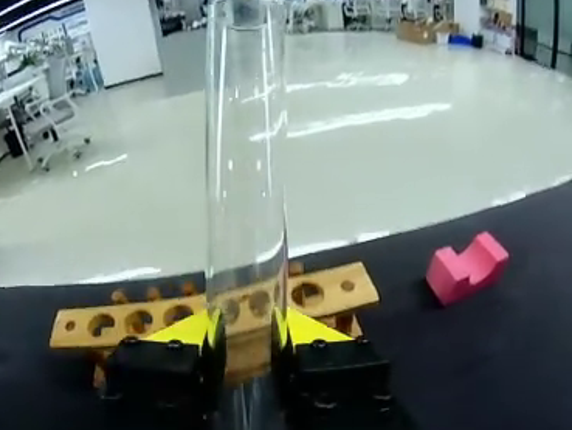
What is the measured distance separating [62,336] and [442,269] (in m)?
0.329

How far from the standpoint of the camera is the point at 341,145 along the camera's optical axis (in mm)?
2335

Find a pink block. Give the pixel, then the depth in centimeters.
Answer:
(467, 267), 28.0 centimeters

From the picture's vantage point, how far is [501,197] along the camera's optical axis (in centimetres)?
171.1

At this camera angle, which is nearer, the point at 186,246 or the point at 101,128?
the point at 186,246

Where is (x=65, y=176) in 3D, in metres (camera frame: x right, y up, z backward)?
(-1.796, 0.295, -2.240)

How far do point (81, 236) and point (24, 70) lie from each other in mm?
3157

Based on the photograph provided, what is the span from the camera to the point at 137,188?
79.88 inches

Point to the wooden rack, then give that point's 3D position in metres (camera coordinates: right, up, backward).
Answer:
(332, 289), at (0.032, -0.051, -0.219)

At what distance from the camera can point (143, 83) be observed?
168.29 inches

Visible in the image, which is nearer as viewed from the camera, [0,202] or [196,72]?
[0,202]

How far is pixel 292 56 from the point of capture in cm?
427.1

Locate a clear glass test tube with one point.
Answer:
(248,188)

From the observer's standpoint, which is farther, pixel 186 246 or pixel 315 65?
pixel 315 65

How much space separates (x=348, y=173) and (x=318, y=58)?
2868 millimetres

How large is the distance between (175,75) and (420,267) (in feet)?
12.872

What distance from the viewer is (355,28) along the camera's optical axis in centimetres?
562.8

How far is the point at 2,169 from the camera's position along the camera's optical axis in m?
2.485

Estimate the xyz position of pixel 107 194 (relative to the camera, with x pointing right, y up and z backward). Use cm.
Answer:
(-120.0, 12.3, -198.3)

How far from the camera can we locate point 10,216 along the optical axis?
1.821 meters
